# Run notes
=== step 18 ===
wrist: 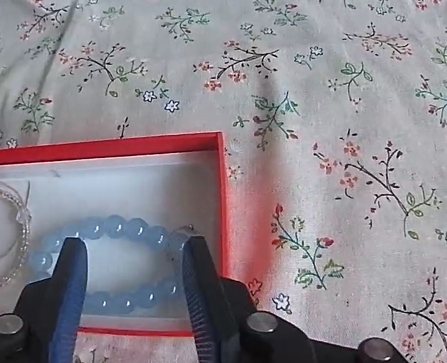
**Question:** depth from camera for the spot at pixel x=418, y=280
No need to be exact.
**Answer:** About 20 cm.

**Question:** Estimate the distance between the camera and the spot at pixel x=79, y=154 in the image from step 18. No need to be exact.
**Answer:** About 20 cm.

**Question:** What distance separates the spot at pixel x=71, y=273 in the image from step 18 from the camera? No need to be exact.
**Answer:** About 10 cm.

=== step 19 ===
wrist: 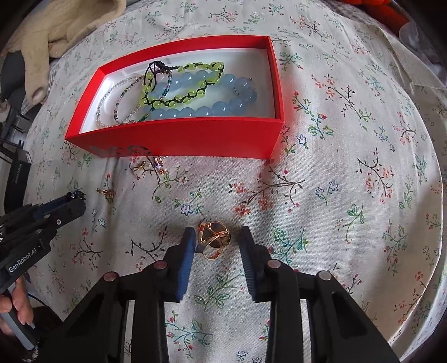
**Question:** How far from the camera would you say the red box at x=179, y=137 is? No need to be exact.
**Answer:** About 11 cm.

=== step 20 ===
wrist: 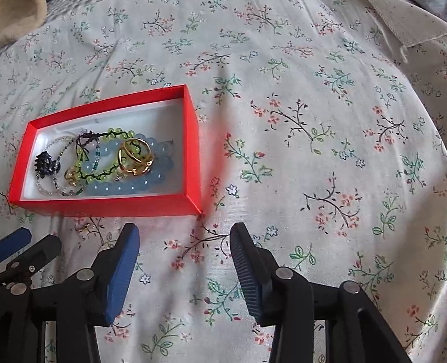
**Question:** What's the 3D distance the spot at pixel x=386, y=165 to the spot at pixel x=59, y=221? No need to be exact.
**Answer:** About 34 cm.

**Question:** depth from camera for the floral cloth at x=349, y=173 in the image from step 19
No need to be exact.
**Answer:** About 12 cm.

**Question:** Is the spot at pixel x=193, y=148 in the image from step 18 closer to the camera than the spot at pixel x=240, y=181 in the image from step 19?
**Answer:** No.

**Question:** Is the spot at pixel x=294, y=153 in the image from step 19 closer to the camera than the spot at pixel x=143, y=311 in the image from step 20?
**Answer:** Yes.

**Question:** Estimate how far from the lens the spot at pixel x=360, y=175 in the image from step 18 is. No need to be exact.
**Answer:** About 23 cm.

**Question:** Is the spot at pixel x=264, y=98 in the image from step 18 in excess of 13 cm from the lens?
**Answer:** Yes.

